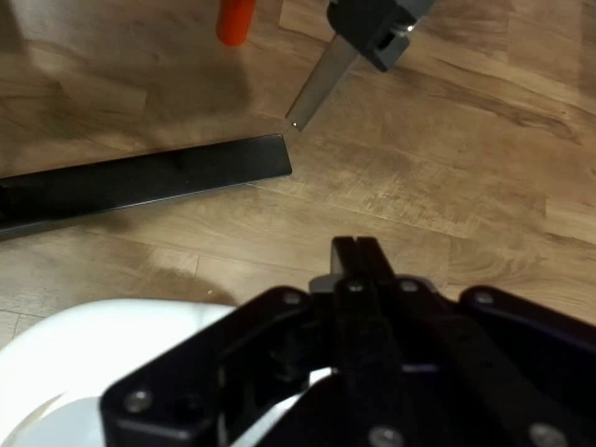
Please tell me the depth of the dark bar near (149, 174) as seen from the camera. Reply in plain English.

The range from the camera to the dark bar near (149, 174) is 0.773 m.

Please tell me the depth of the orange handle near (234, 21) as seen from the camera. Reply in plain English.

The range from the camera to the orange handle near (234, 21) is 0.817 m.

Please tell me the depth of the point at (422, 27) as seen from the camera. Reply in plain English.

The range from the camera to the point at (422, 27) is 1.031 m.

